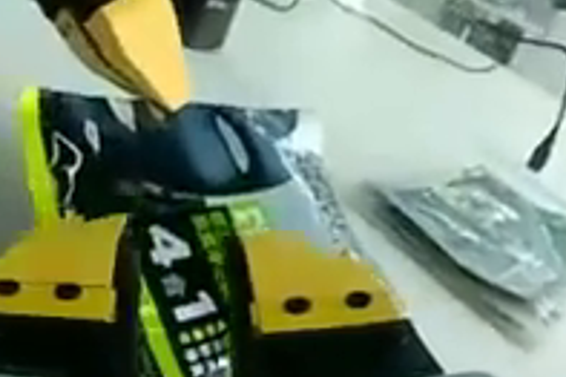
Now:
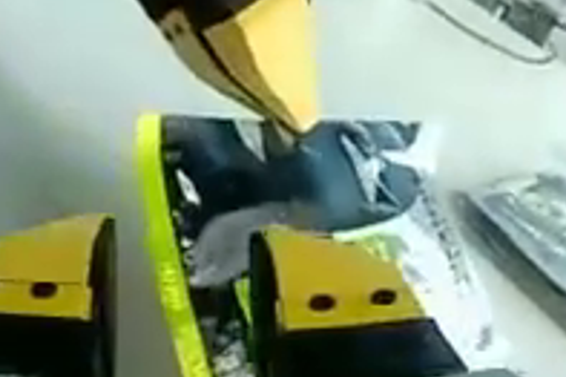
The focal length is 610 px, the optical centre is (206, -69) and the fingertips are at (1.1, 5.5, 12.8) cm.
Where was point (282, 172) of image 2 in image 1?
[154, 144]
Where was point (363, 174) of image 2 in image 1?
[236, 149]
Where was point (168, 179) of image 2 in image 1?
[46, 143]
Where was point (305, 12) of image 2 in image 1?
[168, 5]
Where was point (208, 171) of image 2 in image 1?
[85, 140]
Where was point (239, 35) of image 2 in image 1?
[107, 24]
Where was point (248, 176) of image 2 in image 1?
[122, 147]
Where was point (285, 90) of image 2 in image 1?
[153, 73]
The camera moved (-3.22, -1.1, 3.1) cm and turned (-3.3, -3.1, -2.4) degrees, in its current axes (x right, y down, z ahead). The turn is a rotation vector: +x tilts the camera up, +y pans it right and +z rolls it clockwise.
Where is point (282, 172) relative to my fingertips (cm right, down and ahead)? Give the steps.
In image 1: (154, 144)
Lens distortion: significant, but it mostly cancels in the depth
With the camera's turn undone = (154, 144) rotated by (3.3, 3.1, 2.4) degrees = (180, 103)
Disparity in x = 180 - 282 = -102 px
Pixels from centre = 180 - 206 = -26 px
Depth = (focal length × move right - pixels from centre × move ahead) / disparity = (610 × (-3.22) - (-26) × 3.1) / (-102) = (-1964.2 - (-80.6)) / (-102) = -1883.6 / (-102) = 18.5 cm
Right of the camera ≈ 2.4 cm
Down from the camera ≈ 7.7 cm
Offset = (right, down, depth) - fingertips = (2.4, 7.7, 18.5) - (1.1, 5.5, 12.8) = (1.3, 2.2, 5.7) cm
Between the fingers? no
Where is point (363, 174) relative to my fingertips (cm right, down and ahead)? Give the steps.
In image 1: (236, 149)
Lens distortion: too large to triangulate
Depth by eye ≈ 19.5 cm
Right of the camera ≈ 5.4 cm
Down from the camera ≈ 8.4 cm
Offset = (right, down, depth) - fingertips = (5.4, 8.4, 19.5) - (1.1, 5.5, 12.8) = (4.3, 2.9, 6.7) cm
Between the fingers? no
